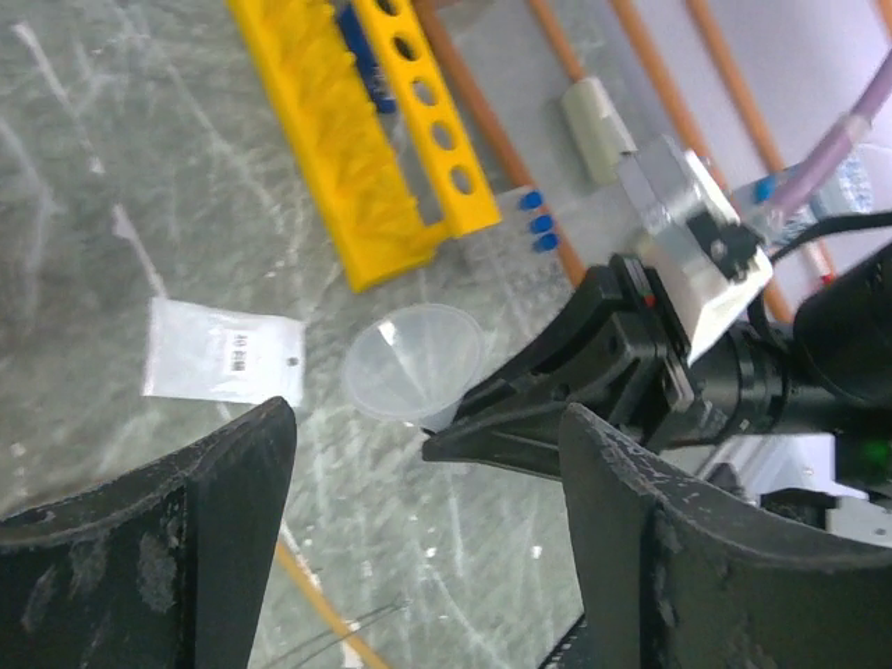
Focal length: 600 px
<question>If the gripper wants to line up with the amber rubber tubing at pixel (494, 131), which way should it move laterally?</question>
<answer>Right</answer>
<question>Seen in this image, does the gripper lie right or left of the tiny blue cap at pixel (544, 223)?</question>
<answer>Left</answer>
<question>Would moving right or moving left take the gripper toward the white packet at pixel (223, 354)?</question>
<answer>Left</answer>
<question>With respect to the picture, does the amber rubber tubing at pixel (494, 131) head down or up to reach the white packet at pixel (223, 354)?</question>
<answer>Down</answer>
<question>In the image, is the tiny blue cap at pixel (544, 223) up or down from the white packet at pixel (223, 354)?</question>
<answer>Up</answer>
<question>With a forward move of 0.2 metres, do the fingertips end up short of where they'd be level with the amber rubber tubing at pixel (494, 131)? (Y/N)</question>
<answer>Y</answer>
